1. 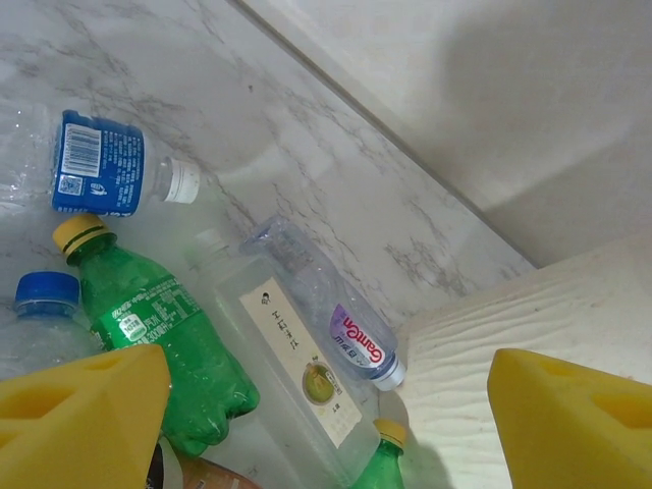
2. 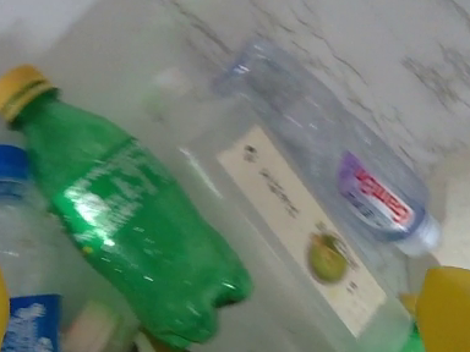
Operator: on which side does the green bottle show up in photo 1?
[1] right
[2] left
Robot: [2]
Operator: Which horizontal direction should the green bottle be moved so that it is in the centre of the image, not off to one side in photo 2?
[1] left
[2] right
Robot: [2]
